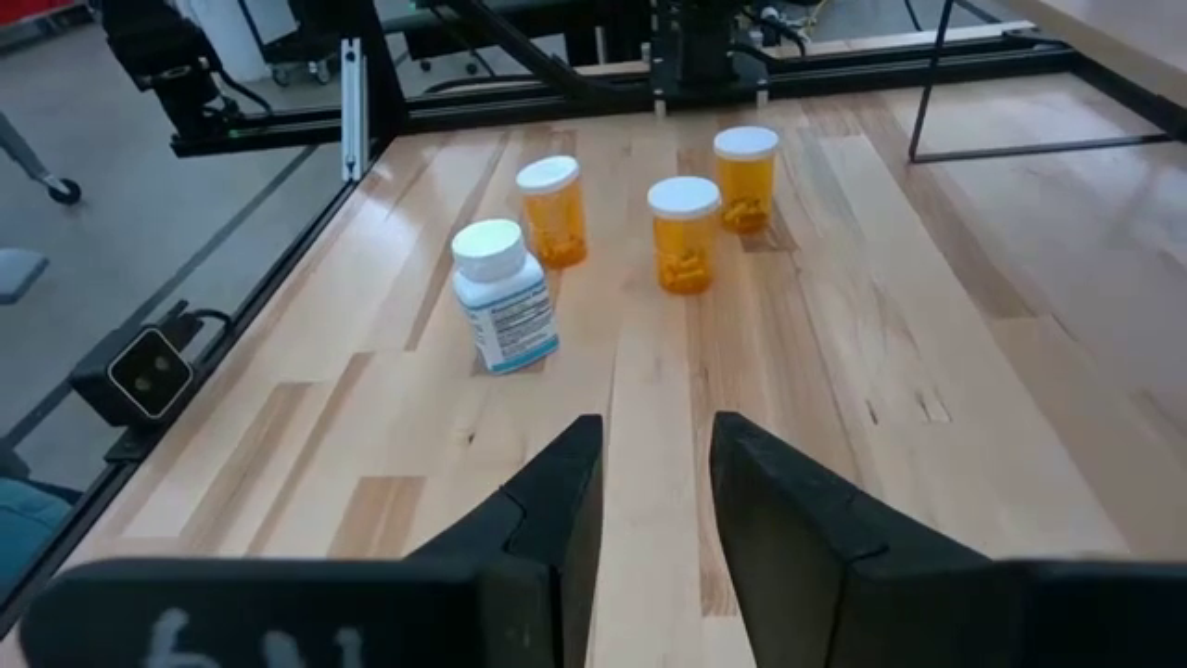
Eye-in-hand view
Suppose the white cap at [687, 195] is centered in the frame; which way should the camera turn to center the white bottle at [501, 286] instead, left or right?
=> Left
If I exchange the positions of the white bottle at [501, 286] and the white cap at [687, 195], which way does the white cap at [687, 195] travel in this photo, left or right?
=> Left
